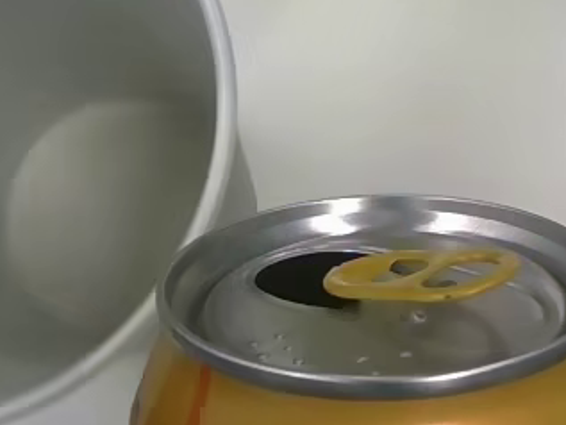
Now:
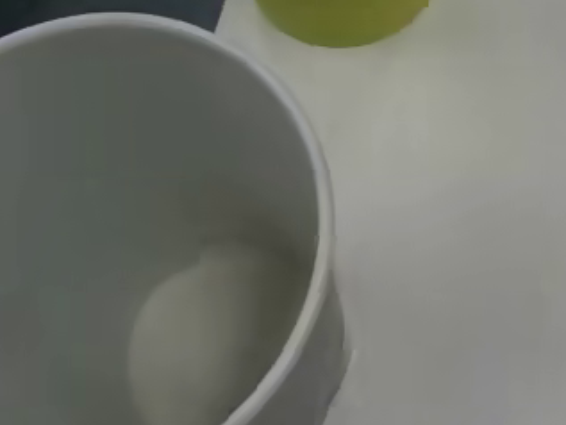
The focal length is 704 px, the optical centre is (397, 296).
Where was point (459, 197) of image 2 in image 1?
[402, 84]
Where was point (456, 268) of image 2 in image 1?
[384, 165]
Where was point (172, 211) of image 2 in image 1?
[61, 46]
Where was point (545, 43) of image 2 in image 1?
out of view
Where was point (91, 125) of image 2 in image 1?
out of view
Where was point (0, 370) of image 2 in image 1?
out of view
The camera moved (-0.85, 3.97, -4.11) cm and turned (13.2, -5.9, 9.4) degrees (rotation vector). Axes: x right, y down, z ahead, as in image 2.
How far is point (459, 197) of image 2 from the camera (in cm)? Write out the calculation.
In image 1: (402, 84)
Lens distortion: small
With the camera's turn undone = (402, 84) rotated by (-13.2, 5.9, -9.4) degrees = (453, 247)
Parallax in y = 247 - 197 = 50 px
Pixels from centre = 247 - 296 = -49 px
Depth = (focal length × move down - pixels from centre × move ahead) / parallax = (704 × 3.97 - (-49) × (-4.11)) / 50 = (2794.88 - 201.39) / 50 = 2593.49 / 50 = 51.9 cm
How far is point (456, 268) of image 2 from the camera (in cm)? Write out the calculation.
In image 1: (384, 165)
Lens distortion: small
With the camera's turn undone = (384, 165) rotated by (-13.2, 5.9, -9.4) degrees = (449, 326)
Parallax in y = 326 - 268 = 58 px
Pixels from centre = 326 - 296 = 30 px
Depth = (focal length × move down - pixels from centre × move ahead) / parallax = (704 × 3.97 - 30 × (-4.11)) / 58 = (2794.88 - (-123.3)) / 58 = 2918.18 / 58 = 50.3 cm
